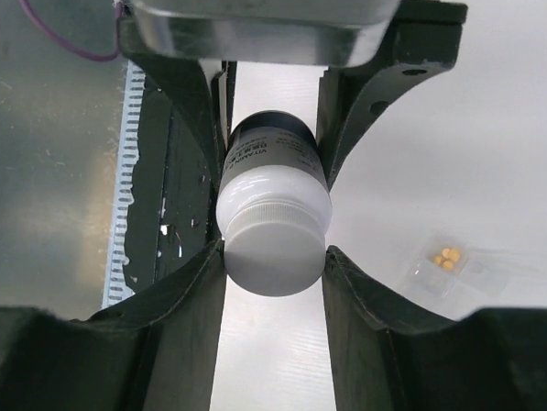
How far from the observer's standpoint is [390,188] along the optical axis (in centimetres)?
38.9

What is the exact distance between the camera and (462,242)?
370 millimetres

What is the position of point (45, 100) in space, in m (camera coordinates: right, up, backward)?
(-0.306, 0.140, -0.483)

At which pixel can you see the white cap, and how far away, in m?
[272, 249], 0.131 m

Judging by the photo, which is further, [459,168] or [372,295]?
[459,168]

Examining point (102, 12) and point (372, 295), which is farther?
point (102, 12)

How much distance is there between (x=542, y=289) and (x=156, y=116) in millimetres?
470

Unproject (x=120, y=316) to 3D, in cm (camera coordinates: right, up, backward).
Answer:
(-3.1, -2.2, -7.3)

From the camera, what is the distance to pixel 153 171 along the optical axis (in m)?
0.443

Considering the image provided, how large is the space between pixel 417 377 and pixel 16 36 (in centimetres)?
64.0

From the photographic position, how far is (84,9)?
48.4 centimetres

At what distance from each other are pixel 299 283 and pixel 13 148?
1.675ft

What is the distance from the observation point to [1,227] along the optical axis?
0.479 m

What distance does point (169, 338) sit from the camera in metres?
0.075

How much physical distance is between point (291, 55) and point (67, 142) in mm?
494

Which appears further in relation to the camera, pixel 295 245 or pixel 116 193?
pixel 116 193

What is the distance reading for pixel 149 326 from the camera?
65mm

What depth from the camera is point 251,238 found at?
12.9 cm
